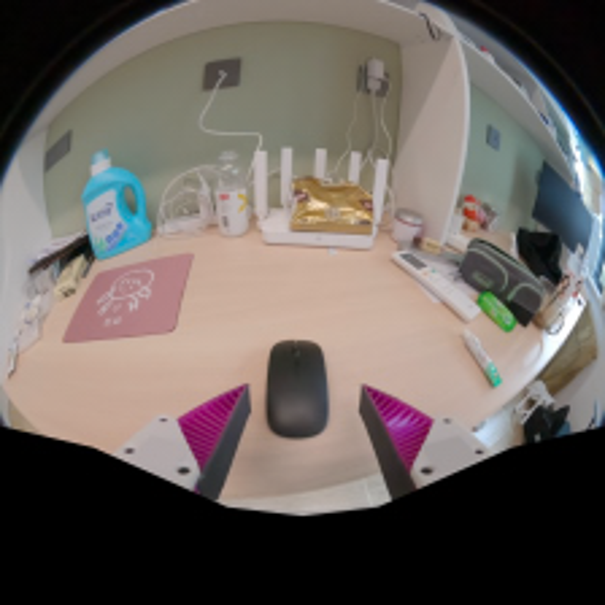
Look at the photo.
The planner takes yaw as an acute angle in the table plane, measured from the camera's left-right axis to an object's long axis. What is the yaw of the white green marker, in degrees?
72°
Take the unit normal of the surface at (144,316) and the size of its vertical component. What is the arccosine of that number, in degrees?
0°
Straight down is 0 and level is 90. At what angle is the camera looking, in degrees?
48°
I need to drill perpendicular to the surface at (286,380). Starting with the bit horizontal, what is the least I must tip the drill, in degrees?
85°
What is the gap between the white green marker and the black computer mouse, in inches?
8.3 in
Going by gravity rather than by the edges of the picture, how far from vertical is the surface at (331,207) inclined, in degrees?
34°
